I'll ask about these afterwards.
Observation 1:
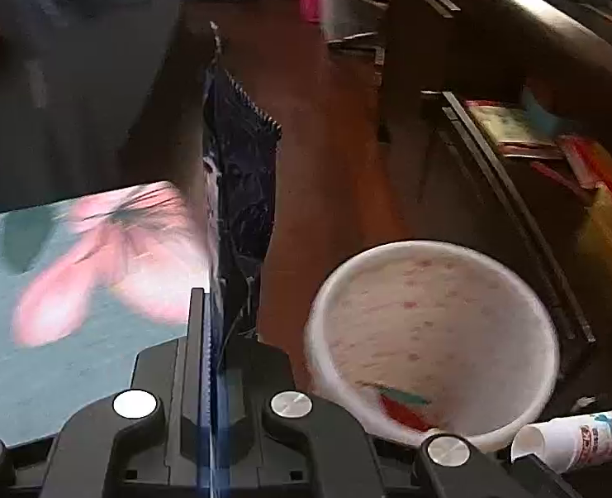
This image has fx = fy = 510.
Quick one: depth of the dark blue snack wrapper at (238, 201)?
9.5 centimetres
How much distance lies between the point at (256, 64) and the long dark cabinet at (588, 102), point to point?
160.6 centimetres
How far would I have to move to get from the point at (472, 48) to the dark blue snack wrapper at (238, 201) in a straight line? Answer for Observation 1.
90.4 centimetres
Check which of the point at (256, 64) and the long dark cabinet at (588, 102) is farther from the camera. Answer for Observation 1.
the point at (256, 64)
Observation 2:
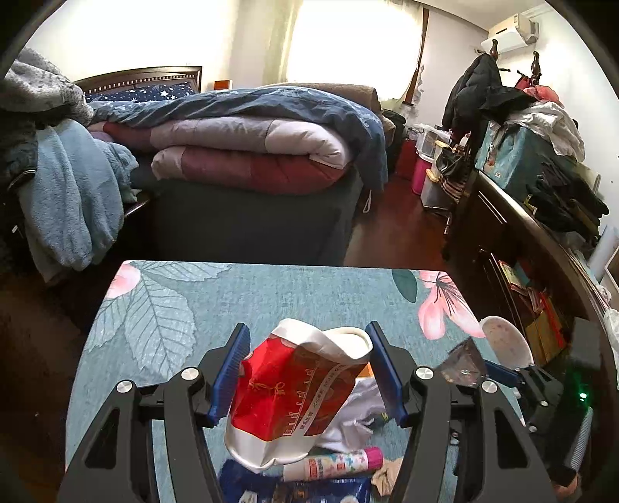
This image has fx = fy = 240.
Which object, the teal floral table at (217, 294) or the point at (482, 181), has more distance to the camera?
the point at (482, 181)
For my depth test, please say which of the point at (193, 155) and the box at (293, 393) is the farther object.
the point at (193, 155)
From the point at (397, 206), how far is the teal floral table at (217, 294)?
194.6 centimetres
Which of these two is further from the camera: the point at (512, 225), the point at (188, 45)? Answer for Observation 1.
the point at (188, 45)
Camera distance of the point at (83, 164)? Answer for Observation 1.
80.5 centimetres
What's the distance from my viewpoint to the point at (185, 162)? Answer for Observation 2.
52.2 centimetres
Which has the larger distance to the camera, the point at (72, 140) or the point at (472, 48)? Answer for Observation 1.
the point at (472, 48)
